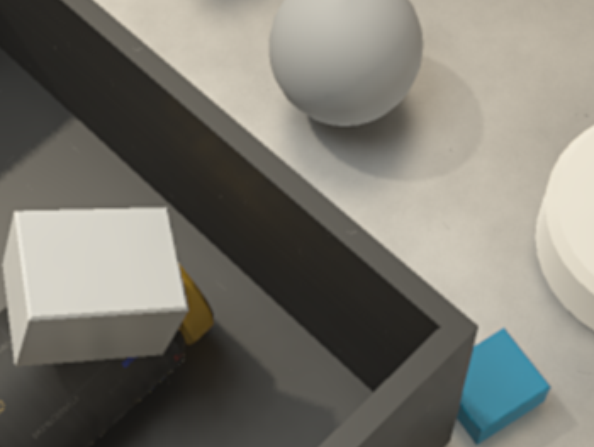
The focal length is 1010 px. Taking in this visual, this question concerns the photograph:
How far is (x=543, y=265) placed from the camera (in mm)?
414

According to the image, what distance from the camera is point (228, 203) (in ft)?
1.214

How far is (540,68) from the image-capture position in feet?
1.541

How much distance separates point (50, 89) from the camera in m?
0.472

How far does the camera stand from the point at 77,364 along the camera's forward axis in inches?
13.96

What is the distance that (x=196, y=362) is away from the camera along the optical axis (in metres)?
0.411

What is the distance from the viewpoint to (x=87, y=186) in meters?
0.455
